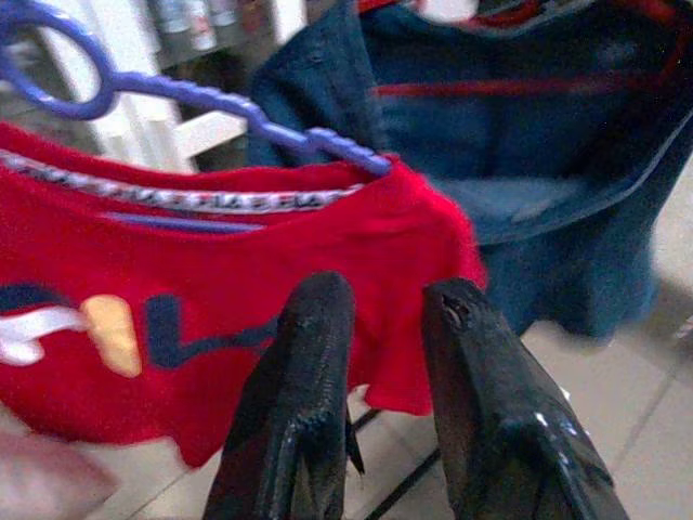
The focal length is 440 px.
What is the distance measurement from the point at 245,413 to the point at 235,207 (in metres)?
0.15

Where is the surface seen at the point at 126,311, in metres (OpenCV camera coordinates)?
(-0.131, 0.031, 0.257)

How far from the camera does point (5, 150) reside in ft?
0.63

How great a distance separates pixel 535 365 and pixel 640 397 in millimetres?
1064

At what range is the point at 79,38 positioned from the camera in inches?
6.01

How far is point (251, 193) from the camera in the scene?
200 millimetres

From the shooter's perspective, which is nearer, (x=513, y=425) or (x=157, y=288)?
(x=513, y=425)

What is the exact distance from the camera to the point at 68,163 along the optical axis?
19.4 cm

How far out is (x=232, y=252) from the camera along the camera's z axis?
0.707ft

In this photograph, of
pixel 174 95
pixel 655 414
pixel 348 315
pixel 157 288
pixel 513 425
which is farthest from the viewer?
pixel 655 414

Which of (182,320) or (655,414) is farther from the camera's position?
(655,414)

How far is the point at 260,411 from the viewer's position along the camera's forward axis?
0.06 meters

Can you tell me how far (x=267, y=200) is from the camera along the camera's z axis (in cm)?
20.0

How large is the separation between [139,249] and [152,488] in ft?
2.64

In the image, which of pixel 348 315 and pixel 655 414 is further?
pixel 655 414

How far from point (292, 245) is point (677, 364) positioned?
108.4cm

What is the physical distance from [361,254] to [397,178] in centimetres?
4.3

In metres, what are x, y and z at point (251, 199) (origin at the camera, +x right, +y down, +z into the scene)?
(-0.045, -0.027, 0.200)

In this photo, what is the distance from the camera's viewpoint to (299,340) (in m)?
0.07

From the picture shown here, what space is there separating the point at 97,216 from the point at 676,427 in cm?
107.3

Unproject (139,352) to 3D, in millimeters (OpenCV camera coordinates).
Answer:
(-134, 59, 279)

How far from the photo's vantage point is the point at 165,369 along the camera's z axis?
11.51 inches

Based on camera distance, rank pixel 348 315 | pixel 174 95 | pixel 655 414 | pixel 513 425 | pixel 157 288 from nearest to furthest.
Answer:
1. pixel 513 425
2. pixel 348 315
3. pixel 174 95
4. pixel 157 288
5. pixel 655 414
